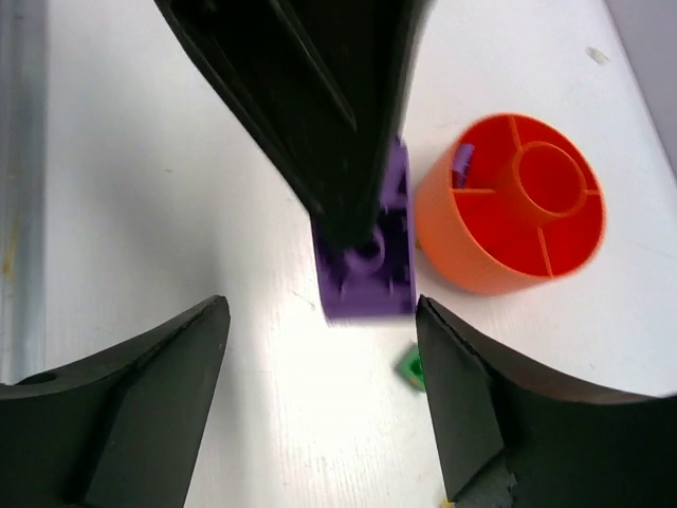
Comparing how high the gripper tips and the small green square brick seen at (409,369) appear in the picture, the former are higher.
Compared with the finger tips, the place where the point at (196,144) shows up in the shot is higher.
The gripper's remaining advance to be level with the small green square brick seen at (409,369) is 71 mm.
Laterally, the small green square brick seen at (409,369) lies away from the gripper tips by 67 mm to the right.
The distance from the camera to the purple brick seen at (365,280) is 139 mm.
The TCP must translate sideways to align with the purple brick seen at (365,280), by 15 mm to the right.
